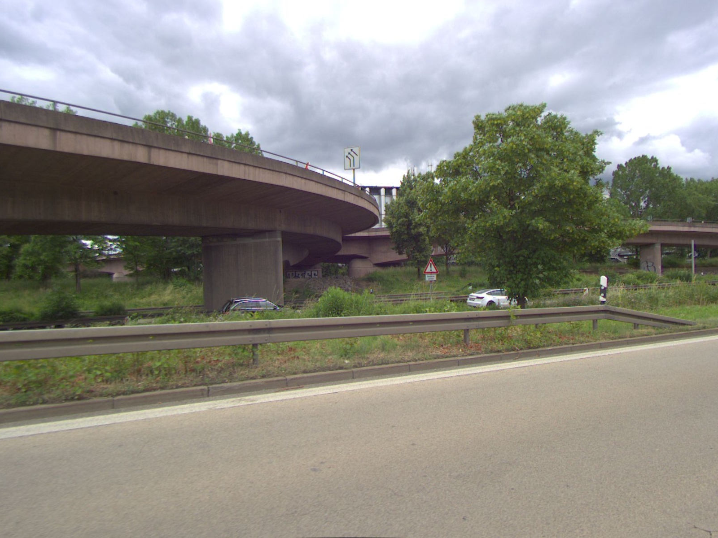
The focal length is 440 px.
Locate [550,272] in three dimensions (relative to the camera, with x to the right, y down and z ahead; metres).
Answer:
(6.63, 0.12, 15.40)

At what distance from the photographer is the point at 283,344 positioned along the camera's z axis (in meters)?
8.15

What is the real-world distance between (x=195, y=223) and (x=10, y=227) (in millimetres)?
7559

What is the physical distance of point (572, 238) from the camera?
15586mm

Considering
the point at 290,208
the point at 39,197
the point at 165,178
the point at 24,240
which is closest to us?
the point at 39,197

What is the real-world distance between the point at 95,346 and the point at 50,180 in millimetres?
15424

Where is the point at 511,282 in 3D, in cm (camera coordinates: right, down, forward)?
(544, 46, 1587)

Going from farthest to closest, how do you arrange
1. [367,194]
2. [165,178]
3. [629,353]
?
[367,194], [165,178], [629,353]

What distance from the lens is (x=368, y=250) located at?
7467 cm

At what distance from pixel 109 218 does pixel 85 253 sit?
83.7 ft

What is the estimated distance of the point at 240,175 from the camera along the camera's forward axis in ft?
65.9

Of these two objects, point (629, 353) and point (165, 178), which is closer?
point (629, 353)

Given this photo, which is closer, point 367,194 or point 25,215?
point 25,215

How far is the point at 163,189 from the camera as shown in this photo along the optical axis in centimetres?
2067

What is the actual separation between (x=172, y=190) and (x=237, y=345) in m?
16.7

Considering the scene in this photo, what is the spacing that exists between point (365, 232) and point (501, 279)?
183 ft

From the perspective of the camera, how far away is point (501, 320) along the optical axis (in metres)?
8.49

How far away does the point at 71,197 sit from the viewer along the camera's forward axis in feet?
57.8

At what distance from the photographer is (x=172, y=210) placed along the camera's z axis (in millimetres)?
21514

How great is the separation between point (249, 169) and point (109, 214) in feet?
20.4

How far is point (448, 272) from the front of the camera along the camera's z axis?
58027 mm

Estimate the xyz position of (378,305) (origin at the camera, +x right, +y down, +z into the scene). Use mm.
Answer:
(648, 1179, 14884)

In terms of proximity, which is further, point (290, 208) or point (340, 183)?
point (290, 208)
